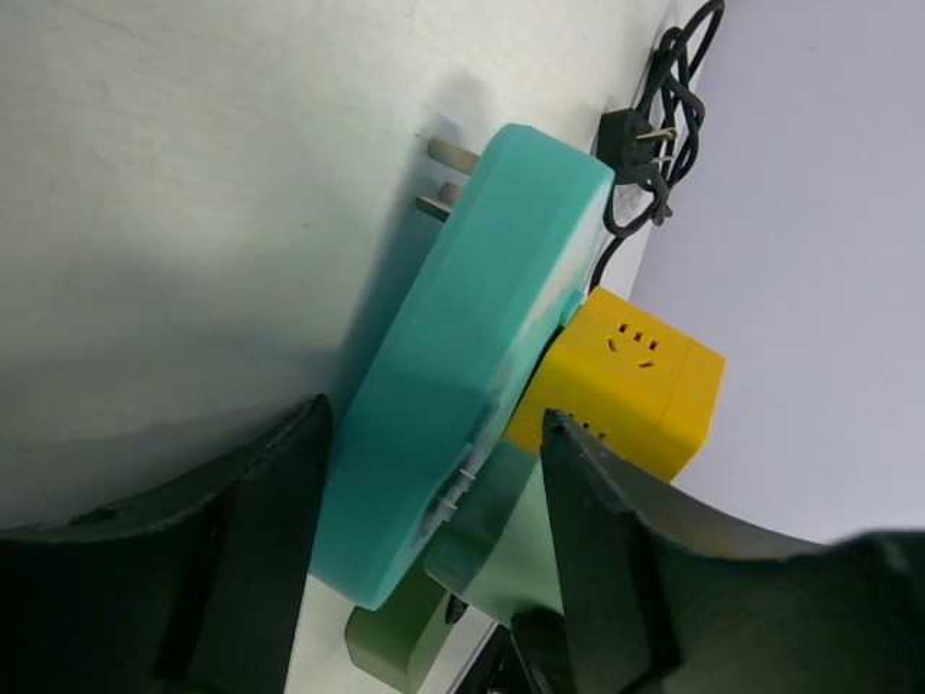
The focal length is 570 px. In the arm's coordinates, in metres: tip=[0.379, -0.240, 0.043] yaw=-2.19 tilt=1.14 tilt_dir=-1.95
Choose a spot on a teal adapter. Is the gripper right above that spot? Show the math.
Teal adapter: at (463, 347)
Going straight down, the gripper lands at: (437, 417)
Gap right in the image ≈ 0.003 m
Gap up in the image ≈ 0.023 m
Image right, in the arm's axes = (cos(yaw), sin(yaw)) = (cos(-2.19), sin(-2.19)) = (-0.580, -0.814)
Image up, in the arm's axes = (-sin(yaw), cos(yaw)) = (0.814, -0.580)
Move = gap right * image right + gap up * image up = 0.003 * (-0.580, -0.814) + 0.023 * (0.814, -0.580) = (0.017, -0.016) m
Target = tip + move = (0.379, -0.240) + (0.017, -0.016) = (0.396, -0.256) m
Length of the move = sqrt(0.017^2 + (-0.016)^2) = 0.023 m
Lined up (within 0.02 m)? 0.023 >= 0.02, so no
